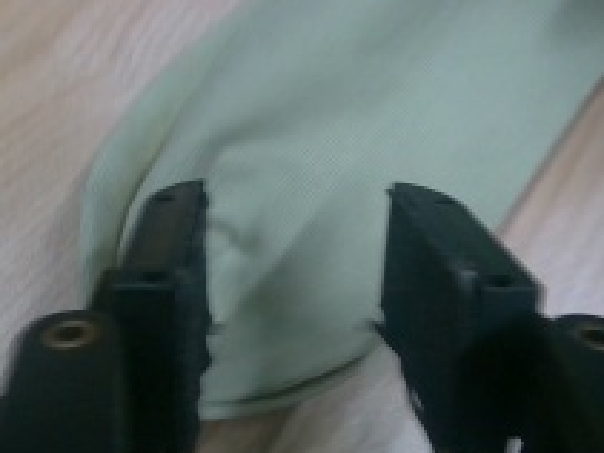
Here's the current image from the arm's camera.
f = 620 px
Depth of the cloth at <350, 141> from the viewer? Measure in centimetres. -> 13.0 cm
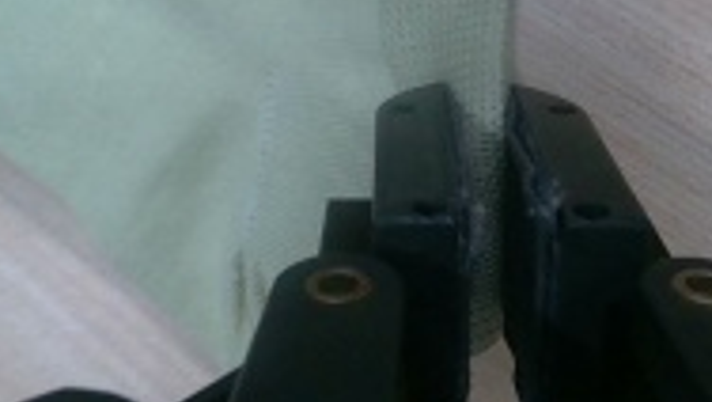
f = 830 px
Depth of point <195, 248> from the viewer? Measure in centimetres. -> 15.3 cm
